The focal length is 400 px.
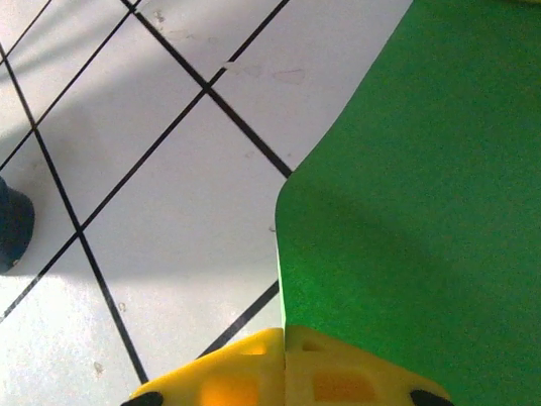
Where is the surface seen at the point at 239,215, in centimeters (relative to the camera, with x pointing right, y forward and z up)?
(-1.3, 16.3, -0.5)

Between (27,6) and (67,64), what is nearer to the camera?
(67,64)

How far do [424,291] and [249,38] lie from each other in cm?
13.9

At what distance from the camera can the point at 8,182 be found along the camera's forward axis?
0.844 ft

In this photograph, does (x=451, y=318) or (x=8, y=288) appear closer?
(x=451, y=318)

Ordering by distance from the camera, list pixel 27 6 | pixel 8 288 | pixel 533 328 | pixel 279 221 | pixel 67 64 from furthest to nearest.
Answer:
pixel 27 6
pixel 67 64
pixel 8 288
pixel 279 221
pixel 533 328

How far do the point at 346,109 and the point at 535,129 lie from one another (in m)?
0.062

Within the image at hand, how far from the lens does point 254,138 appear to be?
0.171 metres

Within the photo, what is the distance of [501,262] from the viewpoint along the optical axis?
113mm

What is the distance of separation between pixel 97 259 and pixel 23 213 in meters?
0.067

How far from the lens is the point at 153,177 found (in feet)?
0.637

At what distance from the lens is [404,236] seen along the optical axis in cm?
12.8

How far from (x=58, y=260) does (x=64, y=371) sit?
2.24 inches

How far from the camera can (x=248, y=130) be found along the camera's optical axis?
174 millimetres

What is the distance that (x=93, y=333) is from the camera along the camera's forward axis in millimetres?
183

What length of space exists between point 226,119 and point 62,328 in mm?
129

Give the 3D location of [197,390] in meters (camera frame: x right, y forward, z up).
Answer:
(-0.012, 0.067, -0.031)

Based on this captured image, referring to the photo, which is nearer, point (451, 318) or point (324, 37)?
point (451, 318)

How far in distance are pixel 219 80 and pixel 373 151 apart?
0.089 m

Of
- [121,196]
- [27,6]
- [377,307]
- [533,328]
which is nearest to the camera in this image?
[533,328]

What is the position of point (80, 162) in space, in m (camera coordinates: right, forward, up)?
(-0.108, 0.226, 0.023)

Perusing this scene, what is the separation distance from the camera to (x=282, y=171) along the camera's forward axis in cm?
16.0

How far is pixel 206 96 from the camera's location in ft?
0.632
